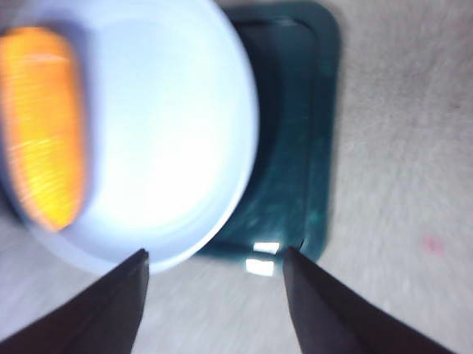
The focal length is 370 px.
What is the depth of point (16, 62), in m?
0.236
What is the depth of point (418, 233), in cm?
20.5
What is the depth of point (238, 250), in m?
0.243
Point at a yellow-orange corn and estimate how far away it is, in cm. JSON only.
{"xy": [33, 66], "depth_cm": 23.9}
